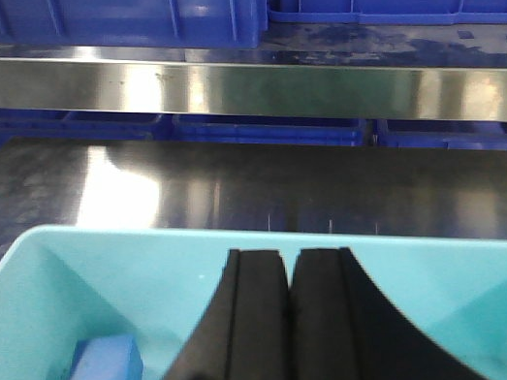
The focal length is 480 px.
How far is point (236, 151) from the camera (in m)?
0.526
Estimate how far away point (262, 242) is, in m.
0.288
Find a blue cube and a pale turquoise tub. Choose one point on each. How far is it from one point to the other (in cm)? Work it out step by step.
Blue cube: pixel (105, 368), depth ≈ 28.8 cm
Pale turquoise tub: pixel (105, 249), depth ≈ 29.8 cm
Offset in the image plane ≈ 6.9 cm
Depth offset = 29.8 − 28.8 = 1.0 cm
Distance = √(offset in the image plane² + depth offset²) = √(6.9² + 1.0²) = 7.0 cm
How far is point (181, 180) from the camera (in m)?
0.486
